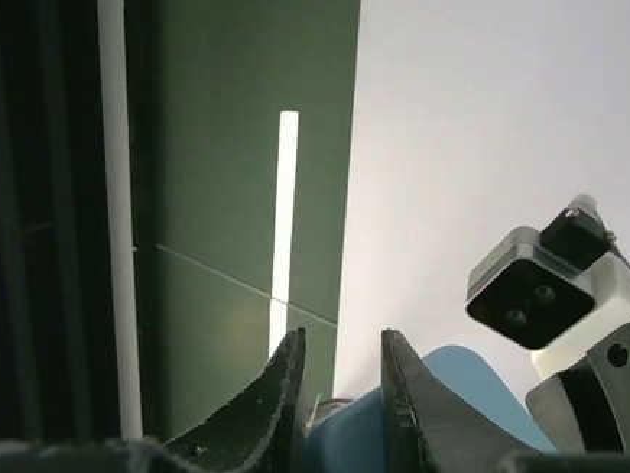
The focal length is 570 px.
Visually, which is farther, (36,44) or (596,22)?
(36,44)

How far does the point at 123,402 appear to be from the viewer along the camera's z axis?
2.01 meters

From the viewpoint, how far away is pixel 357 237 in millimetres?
914

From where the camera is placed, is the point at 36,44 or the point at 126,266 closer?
the point at 36,44

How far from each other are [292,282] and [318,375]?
0.755 ft

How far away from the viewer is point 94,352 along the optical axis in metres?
1.95

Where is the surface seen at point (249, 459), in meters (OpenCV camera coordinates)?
(-0.009, 0.029, 0.072)

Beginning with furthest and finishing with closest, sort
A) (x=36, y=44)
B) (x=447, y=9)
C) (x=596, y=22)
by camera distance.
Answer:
(x=36, y=44), (x=447, y=9), (x=596, y=22)

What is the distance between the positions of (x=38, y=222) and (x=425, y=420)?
6.052 ft

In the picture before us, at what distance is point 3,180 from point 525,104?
145.8 centimetres

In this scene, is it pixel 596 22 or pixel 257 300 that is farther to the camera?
pixel 257 300

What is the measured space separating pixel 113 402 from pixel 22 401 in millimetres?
287

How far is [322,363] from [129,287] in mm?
817

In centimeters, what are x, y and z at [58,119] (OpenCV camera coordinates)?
(-71.2, -32.3, 165.0)

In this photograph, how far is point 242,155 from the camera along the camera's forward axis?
1.40 metres

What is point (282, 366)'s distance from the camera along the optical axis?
0.12 m

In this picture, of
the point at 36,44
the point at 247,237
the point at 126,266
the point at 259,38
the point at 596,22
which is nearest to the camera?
the point at 596,22

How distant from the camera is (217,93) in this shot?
1.43m

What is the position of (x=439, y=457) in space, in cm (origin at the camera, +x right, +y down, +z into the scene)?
(1.6, 2.8, 7.0)

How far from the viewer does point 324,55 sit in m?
1.17

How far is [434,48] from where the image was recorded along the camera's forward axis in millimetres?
757

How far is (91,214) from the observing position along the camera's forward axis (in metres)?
1.79

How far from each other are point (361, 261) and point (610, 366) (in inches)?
28.71
